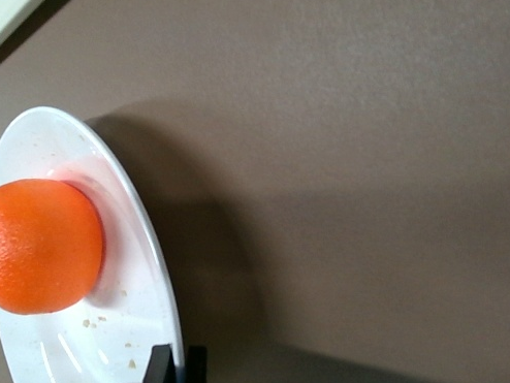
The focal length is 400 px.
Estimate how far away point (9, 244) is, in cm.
18.2
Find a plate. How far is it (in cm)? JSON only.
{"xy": [77, 352], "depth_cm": 25.5}
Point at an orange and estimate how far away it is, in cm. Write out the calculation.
Position in the image: (36, 229)
Opposite edges: (37, 180), (37, 313)
Span in the image = 313 − 180 = 133 px
True span ≈ 6.6 cm
Distance from the camera = focal length × true span ÷ span in the image = 400 × 6.6 ÷ 133 = 19.8 cm
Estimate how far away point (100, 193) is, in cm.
20.5
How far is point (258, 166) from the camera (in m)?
0.16
